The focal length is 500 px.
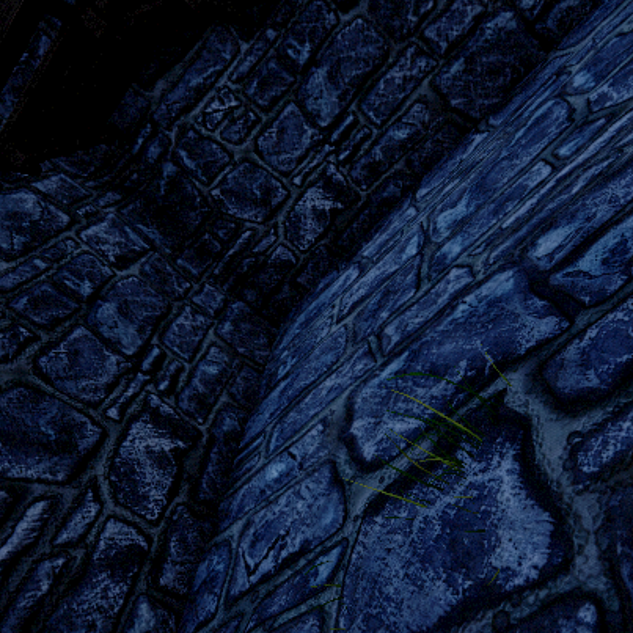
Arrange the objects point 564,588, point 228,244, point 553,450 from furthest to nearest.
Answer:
point 228,244, point 553,450, point 564,588

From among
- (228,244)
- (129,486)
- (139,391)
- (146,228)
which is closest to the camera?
(129,486)

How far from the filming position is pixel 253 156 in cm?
630

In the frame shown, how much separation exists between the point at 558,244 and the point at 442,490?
4.93 feet

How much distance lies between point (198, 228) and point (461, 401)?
508cm

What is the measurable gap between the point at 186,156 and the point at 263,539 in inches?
192

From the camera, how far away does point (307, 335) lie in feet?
18.1

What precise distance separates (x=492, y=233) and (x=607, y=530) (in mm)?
2417

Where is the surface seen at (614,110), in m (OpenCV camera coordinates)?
(1.96, -1.34, 3.25)

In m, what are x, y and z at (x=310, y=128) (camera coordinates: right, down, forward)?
(-0.06, -2.24, 6.10)

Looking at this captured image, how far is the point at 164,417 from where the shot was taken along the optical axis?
14.2 ft

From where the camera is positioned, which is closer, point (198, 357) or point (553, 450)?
point (553, 450)

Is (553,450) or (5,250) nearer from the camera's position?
(553,450)

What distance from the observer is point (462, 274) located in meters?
3.40

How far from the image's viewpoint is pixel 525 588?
1.48 metres

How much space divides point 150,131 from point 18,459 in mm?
4389

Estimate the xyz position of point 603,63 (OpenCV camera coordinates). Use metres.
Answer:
(2.31, -2.02, 3.99)

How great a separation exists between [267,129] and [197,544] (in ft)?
15.2

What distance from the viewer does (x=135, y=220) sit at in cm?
622

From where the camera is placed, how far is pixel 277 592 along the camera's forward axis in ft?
8.35

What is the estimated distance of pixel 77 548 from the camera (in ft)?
10.1

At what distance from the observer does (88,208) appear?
5698 mm

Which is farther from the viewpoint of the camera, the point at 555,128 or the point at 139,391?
the point at 139,391
